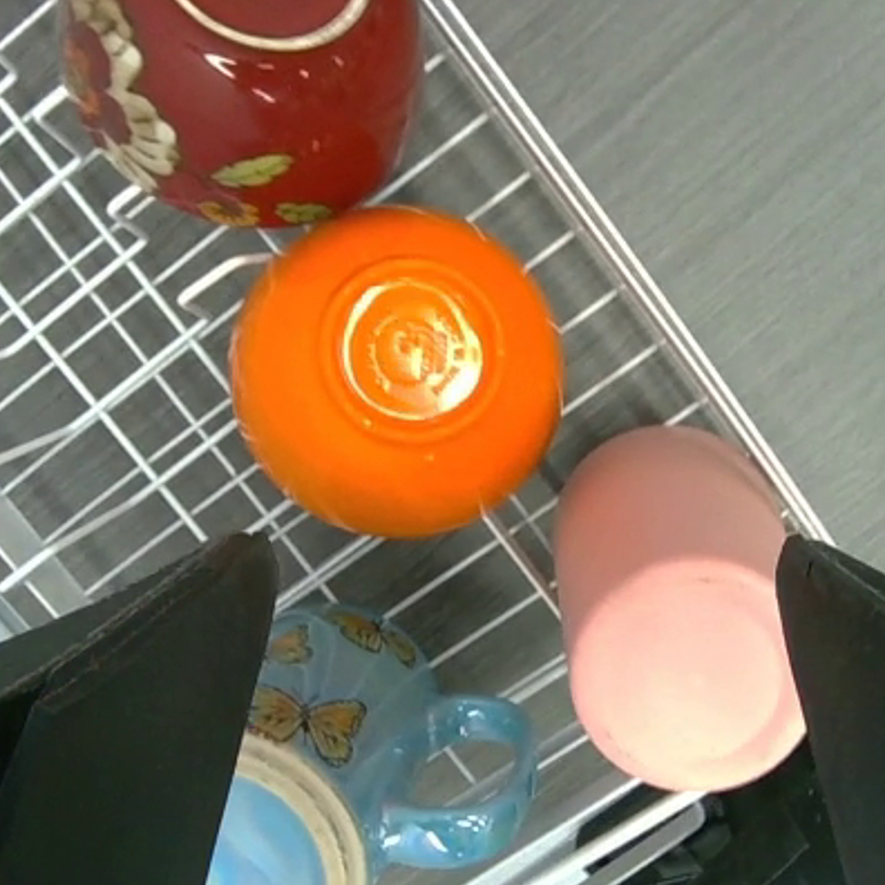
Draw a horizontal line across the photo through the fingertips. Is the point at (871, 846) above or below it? Below.
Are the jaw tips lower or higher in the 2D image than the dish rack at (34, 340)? Lower.
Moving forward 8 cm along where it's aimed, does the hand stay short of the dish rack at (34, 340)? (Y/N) Y.
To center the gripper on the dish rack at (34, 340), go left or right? left
